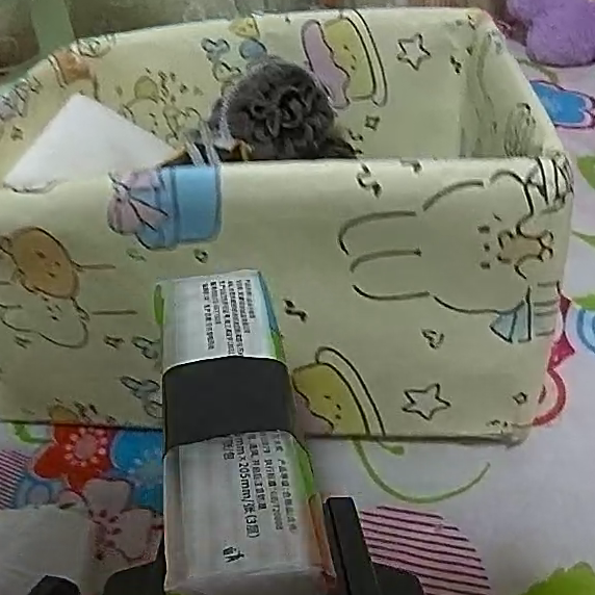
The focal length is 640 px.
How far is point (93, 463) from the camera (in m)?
0.214
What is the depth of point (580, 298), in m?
0.235
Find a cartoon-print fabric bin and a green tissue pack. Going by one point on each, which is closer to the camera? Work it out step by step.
Cartoon-print fabric bin: pixel (404, 293), depth ≈ 15.5 cm
Green tissue pack: pixel (237, 465), depth ≈ 9.2 cm
Compare the depths: 9.2 < 15.5
Closer to the camera: green tissue pack
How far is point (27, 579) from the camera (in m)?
0.161
